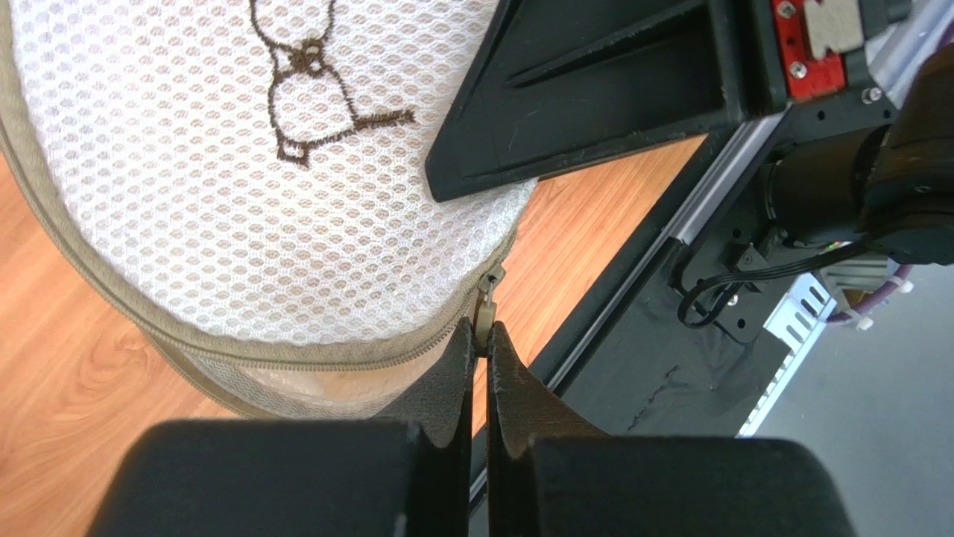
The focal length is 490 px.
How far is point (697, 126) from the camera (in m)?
0.095
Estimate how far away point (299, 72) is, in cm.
12.2
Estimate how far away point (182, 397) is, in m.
0.234
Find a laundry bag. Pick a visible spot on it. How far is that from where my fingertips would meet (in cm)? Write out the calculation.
Where the fingertips would meet: at (481, 335), depth ≈ 14.9 cm
Laundry bag: at (223, 121), depth ≈ 12.2 cm
Forward = object depth − fingertip depth = 12.2 − 14.9 = -2.7 cm
Right of the fingertips ≈ -6.5 cm
Down from the fingertips ≈ -5.7 cm
Straight-line distance = √(forward² + right² + down²) = √((-2.7)² + (-6.5)² + (-5.7)²) = 9.1 cm
